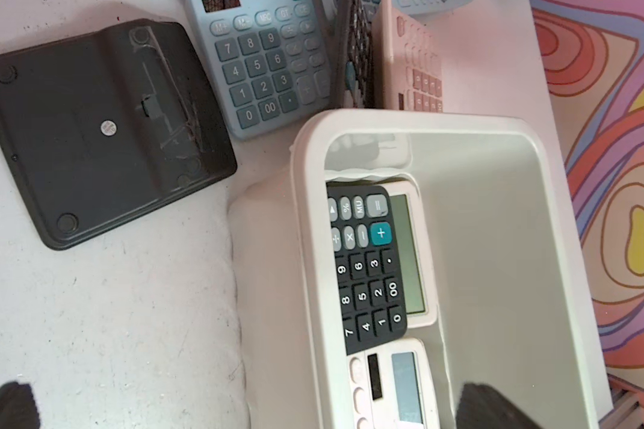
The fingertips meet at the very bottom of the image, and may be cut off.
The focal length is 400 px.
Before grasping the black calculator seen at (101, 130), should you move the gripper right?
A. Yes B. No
B

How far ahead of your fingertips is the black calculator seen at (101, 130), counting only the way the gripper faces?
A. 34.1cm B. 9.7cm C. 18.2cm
C

